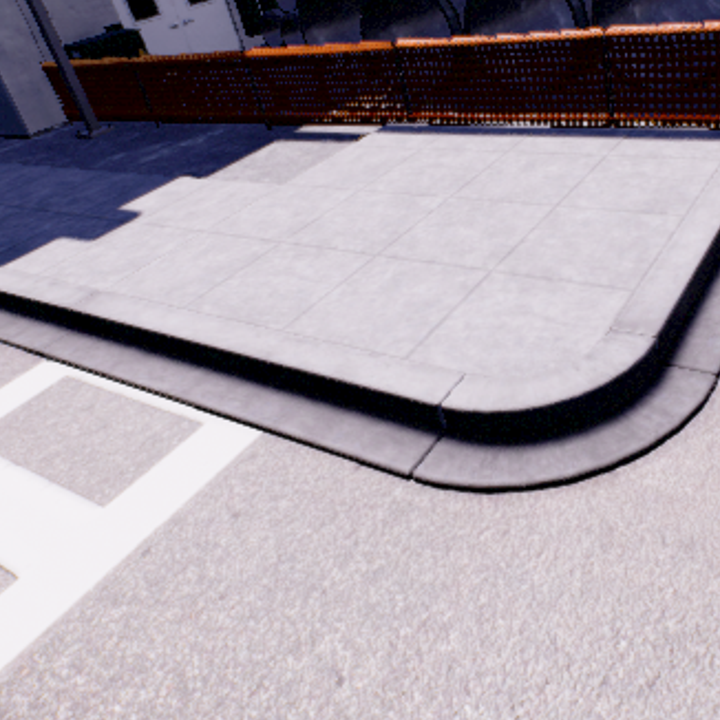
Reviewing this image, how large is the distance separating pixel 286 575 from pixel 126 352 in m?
3.23

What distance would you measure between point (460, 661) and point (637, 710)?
32.4 inches

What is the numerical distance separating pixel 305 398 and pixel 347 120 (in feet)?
20.6

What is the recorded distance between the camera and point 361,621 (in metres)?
3.82

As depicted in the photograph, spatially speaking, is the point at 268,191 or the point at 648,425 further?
the point at 268,191

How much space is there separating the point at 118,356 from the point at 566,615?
182 inches

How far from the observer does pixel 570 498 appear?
3.98 metres

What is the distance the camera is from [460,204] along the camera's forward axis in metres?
7.01

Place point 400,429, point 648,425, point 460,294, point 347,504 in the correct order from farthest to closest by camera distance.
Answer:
1. point 460,294
2. point 400,429
3. point 347,504
4. point 648,425

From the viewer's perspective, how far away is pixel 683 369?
4.40m

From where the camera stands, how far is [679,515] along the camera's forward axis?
3653 millimetres

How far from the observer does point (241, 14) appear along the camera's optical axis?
18118 mm

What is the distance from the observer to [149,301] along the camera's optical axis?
7002 mm

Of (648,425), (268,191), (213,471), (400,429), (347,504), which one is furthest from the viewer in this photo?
(268,191)

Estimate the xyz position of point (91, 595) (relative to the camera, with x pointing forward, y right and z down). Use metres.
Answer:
(4.57, -1.45, 1.28)

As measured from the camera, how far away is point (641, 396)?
171 inches

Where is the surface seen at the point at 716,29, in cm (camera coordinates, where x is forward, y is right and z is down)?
(632, 360, -336)

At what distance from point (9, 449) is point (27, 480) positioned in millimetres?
533

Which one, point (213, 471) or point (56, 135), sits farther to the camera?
point (56, 135)

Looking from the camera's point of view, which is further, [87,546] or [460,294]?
[460,294]

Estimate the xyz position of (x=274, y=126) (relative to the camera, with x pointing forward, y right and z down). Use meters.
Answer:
(11.78, -1.36, -3.89)

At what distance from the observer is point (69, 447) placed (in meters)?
5.88

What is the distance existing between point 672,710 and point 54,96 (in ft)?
52.6
